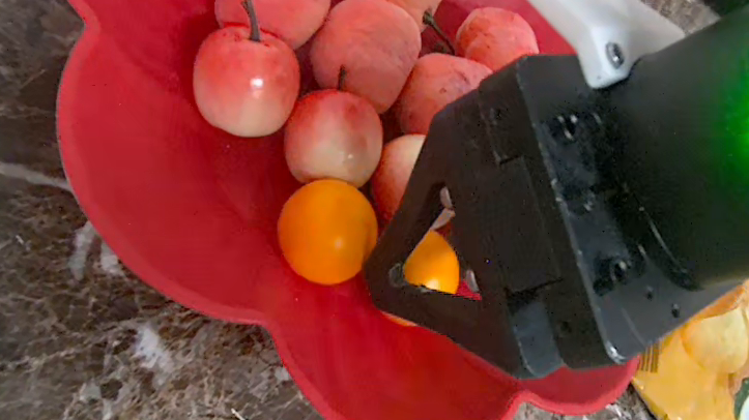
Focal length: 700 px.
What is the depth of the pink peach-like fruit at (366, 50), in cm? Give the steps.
Real size ≈ 3.6 cm
Endpoints: (320, 28), (409, 72)
Apparent size = √((409 − 320)² + (72 − 28)²) = 99 px
Depth = focal length × real size / apparent size = 700 × 3.6 / 99 = 25.5 cm
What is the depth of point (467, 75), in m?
0.276
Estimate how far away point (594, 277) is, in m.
0.150
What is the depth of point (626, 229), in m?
0.162
